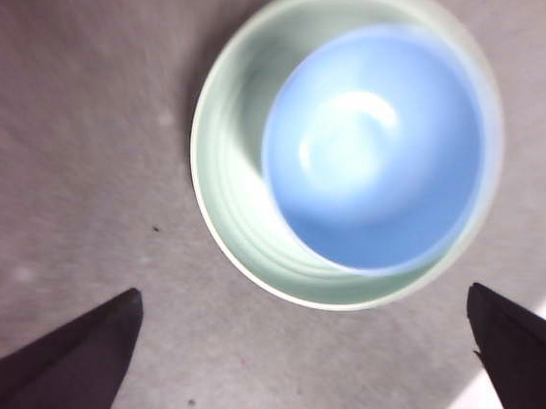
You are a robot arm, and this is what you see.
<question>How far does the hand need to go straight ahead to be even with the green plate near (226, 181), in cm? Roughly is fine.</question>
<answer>16 cm</answer>
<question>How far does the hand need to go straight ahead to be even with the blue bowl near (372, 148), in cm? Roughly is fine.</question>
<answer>19 cm</answer>
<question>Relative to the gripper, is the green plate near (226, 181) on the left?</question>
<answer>Yes</answer>
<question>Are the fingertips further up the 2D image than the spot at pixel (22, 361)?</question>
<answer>Yes</answer>
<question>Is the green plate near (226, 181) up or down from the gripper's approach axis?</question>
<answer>Down</answer>
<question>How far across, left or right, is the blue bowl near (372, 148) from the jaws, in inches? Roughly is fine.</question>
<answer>Right by 2 in</answer>
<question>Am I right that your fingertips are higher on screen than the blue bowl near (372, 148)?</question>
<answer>No</answer>
